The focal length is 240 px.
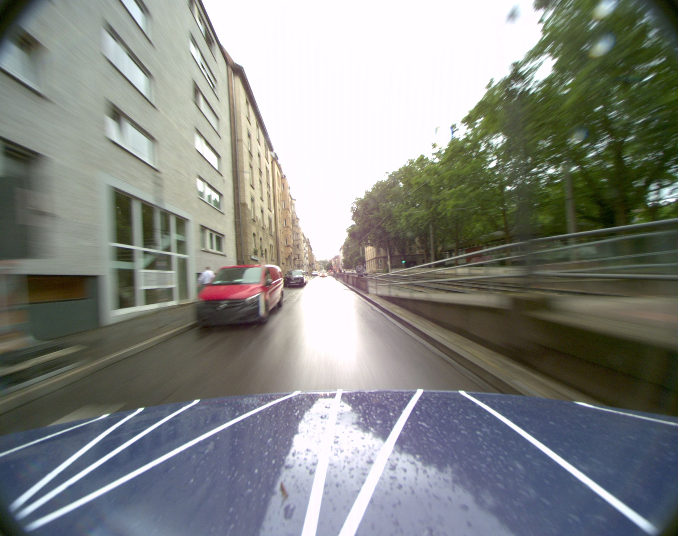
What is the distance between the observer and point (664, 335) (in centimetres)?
260

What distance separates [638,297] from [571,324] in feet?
30.8

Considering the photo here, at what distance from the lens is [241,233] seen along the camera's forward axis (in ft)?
68.1

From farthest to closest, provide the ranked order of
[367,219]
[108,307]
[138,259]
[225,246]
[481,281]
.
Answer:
1. [367,219]
2. [481,281]
3. [225,246]
4. [138,259]
5. [108,307]

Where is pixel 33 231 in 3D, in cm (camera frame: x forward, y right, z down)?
(336, -432, -55)

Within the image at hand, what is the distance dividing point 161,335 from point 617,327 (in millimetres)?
8806

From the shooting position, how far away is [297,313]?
9.38 m

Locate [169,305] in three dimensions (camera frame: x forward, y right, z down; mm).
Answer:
(9913, -7114, 1436)

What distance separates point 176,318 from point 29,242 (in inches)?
231

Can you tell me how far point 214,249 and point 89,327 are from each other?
8.53 m

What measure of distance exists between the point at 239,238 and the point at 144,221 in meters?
9.45

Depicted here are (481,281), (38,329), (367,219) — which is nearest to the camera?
(38,329)

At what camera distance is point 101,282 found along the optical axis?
22.7ft

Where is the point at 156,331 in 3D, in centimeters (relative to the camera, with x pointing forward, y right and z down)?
(658, -508, 169)

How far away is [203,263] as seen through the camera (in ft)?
42.2

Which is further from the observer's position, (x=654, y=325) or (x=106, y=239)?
(x=106, y=239)

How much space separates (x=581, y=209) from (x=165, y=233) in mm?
37411

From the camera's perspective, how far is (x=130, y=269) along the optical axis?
8266 millimetres

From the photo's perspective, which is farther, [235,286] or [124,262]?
[124,262]

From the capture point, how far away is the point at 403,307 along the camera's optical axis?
7.60m

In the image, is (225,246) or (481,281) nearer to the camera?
(225,246)

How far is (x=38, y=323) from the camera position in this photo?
529 cm

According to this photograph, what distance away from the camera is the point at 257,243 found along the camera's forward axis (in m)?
23.9
